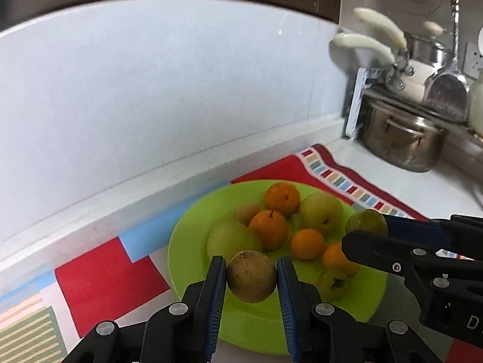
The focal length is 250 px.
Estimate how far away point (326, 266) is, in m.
0.219
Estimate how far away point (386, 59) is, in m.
0.357
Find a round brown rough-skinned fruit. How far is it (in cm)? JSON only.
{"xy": [252, 276], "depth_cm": 11.0}
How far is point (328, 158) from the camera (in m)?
0.409
